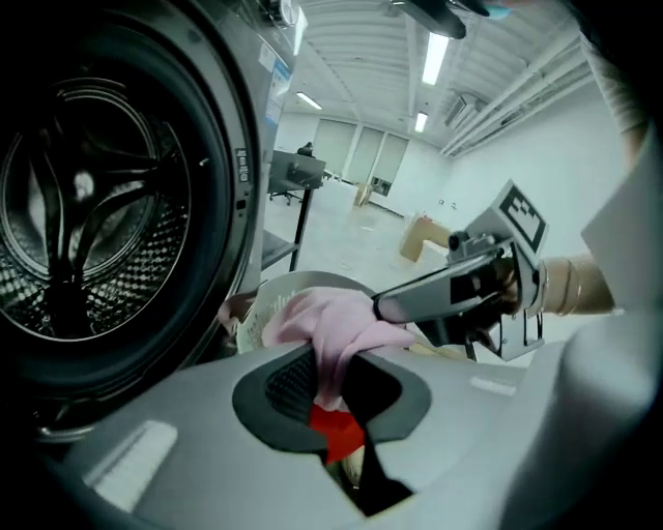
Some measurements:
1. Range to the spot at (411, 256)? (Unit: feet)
From where the picture was taken, the spot at (411, 256) is about 7.1 feet away.
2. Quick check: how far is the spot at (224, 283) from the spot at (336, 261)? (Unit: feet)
distance from the spot at (224, 283) to the spot at (336, 261) is roughly 4.6 feet
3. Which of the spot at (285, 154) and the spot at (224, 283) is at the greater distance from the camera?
As for the spot at (285, 154) and the spot at (224, 283), the farther away is the spot at (285, 154).
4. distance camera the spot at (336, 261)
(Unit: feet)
The photo places the spot at (336, 261) at a depth of 5.4 feet.
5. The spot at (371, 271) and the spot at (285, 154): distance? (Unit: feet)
The actual distance between the spot at (371, 271) and the spot at (285, 154) is close to 4.7 feet.
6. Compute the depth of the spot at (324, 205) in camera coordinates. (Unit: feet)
The estimated depth of the spot at (324, 205) from the camera is 9.9 feet.
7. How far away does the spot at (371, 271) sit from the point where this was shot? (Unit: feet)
From the viewpoint of this photo, the spot at (371, 271) is 5.5 feet away.
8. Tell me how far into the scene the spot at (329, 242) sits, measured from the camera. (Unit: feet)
The camera sees the spot at (329, 242) at a depth of 6.4 feet.
